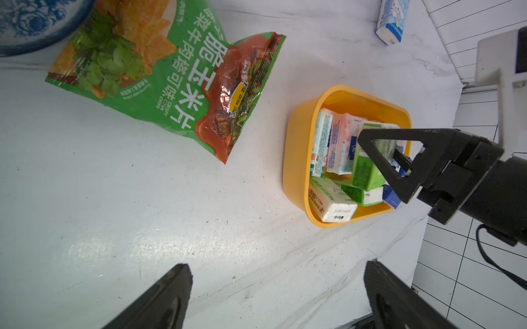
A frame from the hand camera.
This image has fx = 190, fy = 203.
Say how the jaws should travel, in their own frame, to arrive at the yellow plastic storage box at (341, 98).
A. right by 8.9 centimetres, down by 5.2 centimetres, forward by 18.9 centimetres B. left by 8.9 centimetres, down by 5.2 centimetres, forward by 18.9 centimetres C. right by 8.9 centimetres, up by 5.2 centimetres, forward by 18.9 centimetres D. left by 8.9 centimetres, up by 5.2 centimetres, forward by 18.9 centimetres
C.
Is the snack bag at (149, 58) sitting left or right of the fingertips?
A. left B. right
A.
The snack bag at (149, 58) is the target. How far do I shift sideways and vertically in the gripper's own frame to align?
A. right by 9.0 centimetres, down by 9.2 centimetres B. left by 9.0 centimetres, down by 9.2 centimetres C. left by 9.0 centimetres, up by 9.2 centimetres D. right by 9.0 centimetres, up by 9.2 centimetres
C.
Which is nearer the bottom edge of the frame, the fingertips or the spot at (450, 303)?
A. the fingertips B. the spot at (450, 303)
B.
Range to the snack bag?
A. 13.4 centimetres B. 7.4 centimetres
A.
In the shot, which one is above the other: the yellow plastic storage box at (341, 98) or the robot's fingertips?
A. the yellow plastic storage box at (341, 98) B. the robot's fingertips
A.
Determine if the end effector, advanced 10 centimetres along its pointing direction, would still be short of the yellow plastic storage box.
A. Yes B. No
A.
